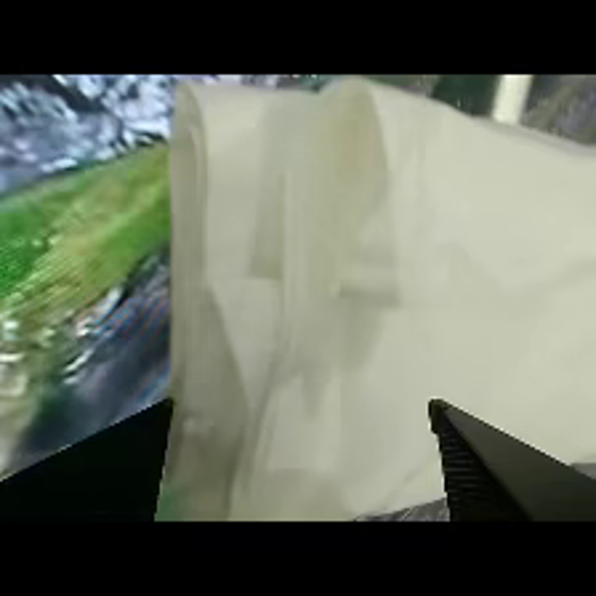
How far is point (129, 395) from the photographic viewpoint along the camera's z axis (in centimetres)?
18.1

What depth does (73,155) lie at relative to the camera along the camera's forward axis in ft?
0.541

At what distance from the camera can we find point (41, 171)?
16.2cm

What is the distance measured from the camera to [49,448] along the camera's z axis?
6.81 inches

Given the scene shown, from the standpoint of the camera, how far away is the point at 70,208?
16.6 centimetres

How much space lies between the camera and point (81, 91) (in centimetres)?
16.4

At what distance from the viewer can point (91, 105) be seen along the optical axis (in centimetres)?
16.5

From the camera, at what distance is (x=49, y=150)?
0.162 meters
